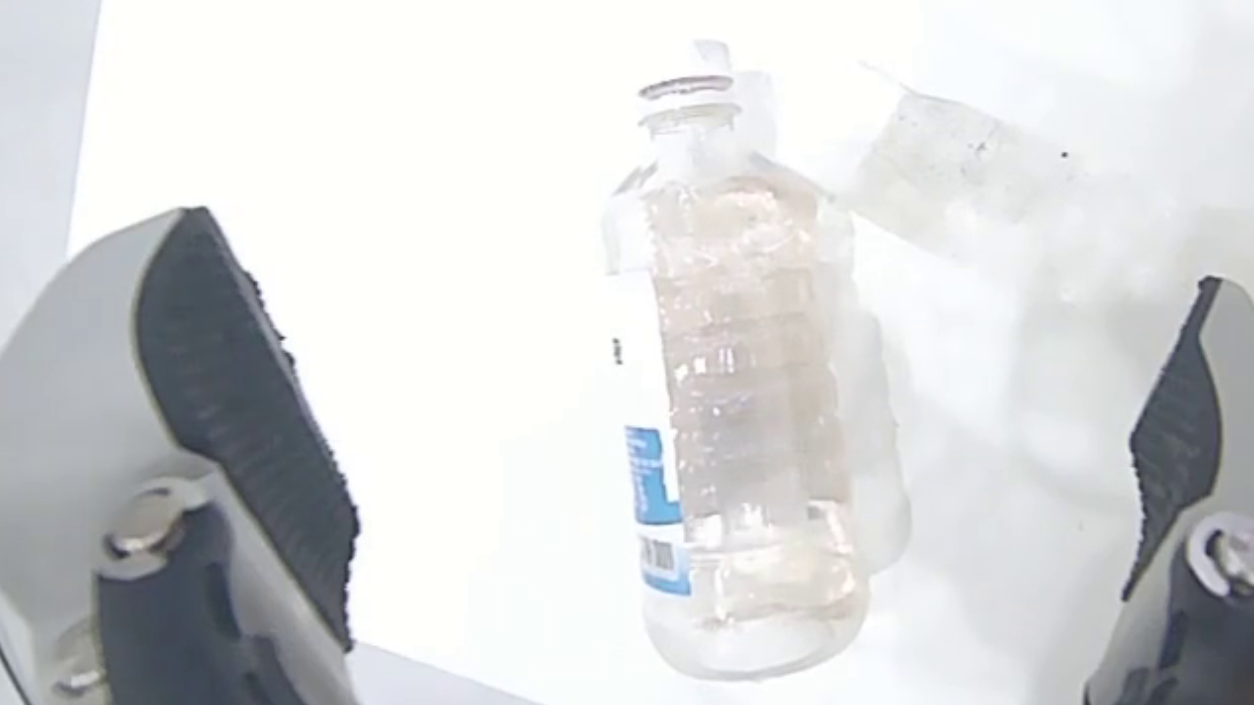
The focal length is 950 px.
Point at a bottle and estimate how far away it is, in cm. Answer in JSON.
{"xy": [730, 258], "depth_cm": 26.7}
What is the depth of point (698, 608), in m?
0.259
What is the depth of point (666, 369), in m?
0.261
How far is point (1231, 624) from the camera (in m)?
0.080
